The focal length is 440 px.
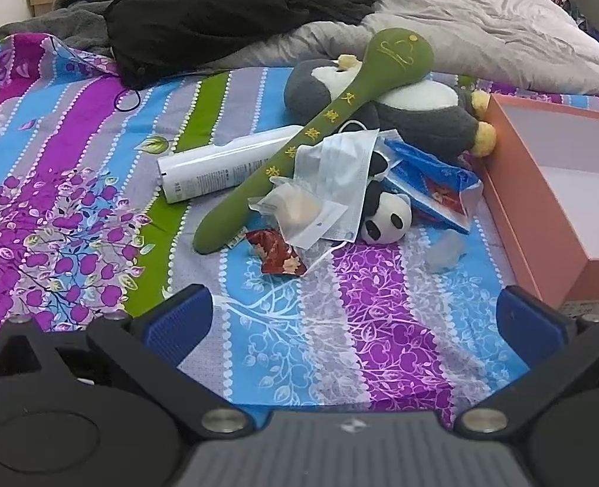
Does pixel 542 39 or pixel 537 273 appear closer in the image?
pixel 537 273

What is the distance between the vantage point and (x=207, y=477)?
52 mm

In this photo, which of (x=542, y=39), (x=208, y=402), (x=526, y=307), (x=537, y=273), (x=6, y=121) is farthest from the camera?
(x=542, y=39)

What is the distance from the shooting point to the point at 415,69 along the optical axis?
57.9 centimetres

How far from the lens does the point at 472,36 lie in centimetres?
80.0

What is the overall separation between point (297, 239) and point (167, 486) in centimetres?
42.7

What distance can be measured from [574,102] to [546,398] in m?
0.982

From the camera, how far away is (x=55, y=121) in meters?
0.627

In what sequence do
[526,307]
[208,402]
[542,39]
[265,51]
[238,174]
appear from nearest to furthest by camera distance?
1. [208,402]
2. [526,307]
3. [238,174]
4. [265,51]
5. [542,39]

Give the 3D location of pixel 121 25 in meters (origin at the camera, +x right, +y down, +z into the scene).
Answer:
(-0.354, -0.401, 0.723)

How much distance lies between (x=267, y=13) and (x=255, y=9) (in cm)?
2.7

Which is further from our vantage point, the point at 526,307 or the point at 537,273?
the point at 537,273

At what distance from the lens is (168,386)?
7.2 cm

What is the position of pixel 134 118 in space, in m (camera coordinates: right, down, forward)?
(-0.264, -0.187, 0.644)

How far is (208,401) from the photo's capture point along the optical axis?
0.226 ft

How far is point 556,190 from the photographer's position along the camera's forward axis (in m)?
0.607

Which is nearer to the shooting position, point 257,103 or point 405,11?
point 257,103

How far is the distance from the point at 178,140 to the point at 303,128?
0.197 metres

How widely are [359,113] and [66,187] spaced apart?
1.368ft

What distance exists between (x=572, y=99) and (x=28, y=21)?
4.326 ft

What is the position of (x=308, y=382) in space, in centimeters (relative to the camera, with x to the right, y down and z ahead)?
(0.5, 12.2, 37.5)

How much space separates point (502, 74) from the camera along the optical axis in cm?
79.3

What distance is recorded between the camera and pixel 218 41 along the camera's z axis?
716 millimetres
